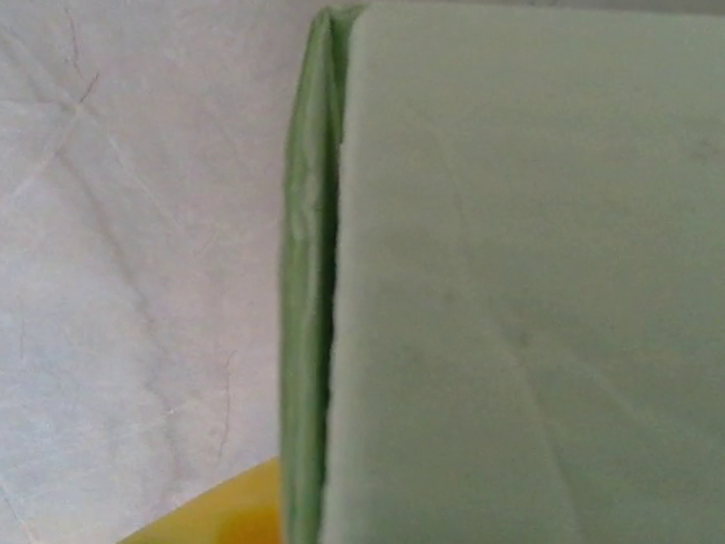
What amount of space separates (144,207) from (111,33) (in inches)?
1.23

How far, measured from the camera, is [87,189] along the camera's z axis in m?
0.109

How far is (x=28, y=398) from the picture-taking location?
153mm

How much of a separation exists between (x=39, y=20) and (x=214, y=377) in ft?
0.263

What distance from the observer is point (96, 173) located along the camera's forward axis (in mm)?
106

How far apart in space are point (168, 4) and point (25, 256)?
6.2cm

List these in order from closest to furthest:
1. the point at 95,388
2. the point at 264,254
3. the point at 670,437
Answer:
1. the point at 670,437
2. the point at 264,254
3. the point at 95,388

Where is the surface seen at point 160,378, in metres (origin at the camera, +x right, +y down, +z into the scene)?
(-0.045, 0.024, 0.143)

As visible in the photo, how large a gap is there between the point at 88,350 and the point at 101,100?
64 millimetres

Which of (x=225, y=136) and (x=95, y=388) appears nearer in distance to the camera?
(x=225, y=136)

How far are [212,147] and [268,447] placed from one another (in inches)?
3.35

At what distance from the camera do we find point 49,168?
0.348 feet

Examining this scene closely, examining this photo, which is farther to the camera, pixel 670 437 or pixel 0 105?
pixel 0 105

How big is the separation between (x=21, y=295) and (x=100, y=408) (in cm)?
3.8

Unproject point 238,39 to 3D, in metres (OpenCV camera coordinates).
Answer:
(-0.017, -0.033, 0.088)

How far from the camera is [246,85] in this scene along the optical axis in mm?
92

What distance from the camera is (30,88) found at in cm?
9.6

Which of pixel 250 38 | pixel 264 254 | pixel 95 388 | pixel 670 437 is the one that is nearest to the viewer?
pixel 670 437

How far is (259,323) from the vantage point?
0.128 meters

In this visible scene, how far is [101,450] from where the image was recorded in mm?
167

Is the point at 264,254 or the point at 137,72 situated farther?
the point at 264,254

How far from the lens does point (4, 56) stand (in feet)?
0.303

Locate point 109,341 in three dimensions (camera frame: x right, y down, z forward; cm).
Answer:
(-5.3, 1.5, 13.6)
